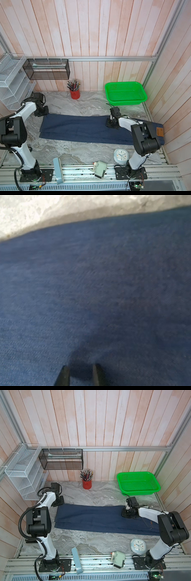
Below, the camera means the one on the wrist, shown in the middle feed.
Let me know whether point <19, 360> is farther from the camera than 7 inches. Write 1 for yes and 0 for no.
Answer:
0
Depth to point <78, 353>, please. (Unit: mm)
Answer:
94
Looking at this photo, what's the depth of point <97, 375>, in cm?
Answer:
8.0
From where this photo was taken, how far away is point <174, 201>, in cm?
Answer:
8.3
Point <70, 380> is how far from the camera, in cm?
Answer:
9.5
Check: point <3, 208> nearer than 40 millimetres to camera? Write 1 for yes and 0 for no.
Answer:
0
